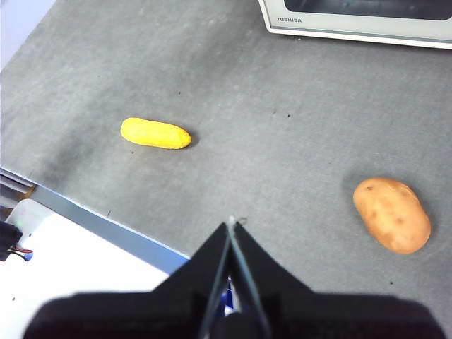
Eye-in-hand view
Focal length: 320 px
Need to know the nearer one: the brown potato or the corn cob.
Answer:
the brown potato
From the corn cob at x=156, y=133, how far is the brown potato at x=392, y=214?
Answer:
14.0 inches
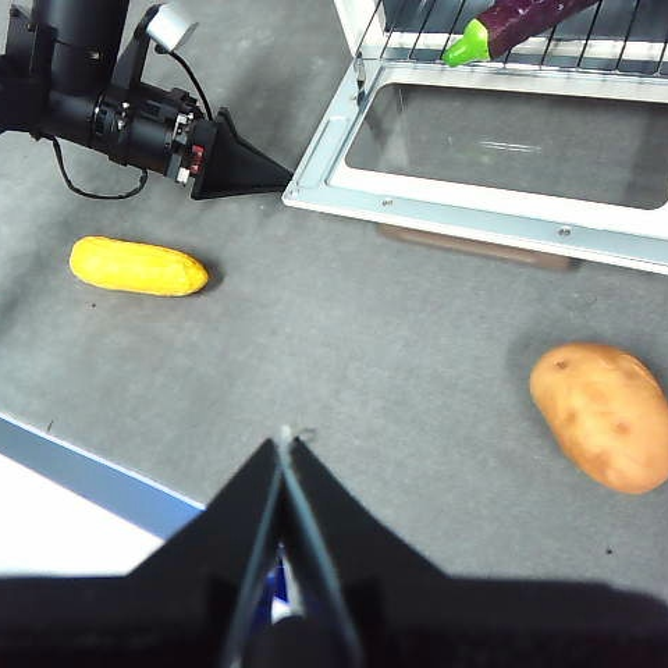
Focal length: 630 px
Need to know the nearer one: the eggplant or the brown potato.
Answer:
the brown potato
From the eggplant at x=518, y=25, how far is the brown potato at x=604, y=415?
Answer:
10.1 inches
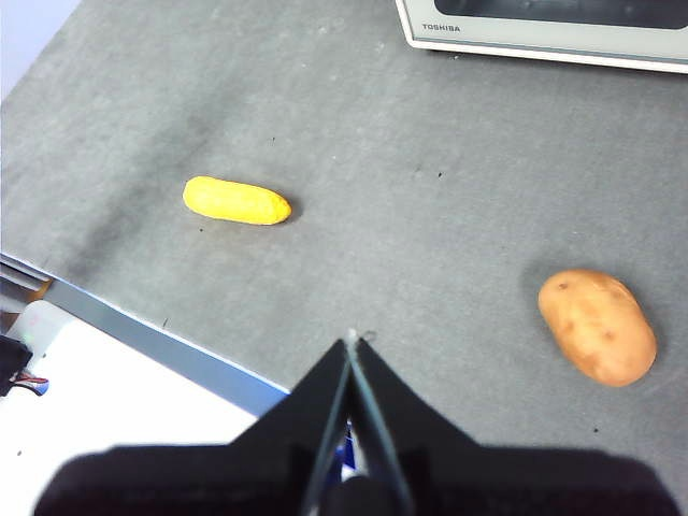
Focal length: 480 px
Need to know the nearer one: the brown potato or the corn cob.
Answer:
the brown potato
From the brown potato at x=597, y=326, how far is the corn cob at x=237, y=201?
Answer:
14.0 inches
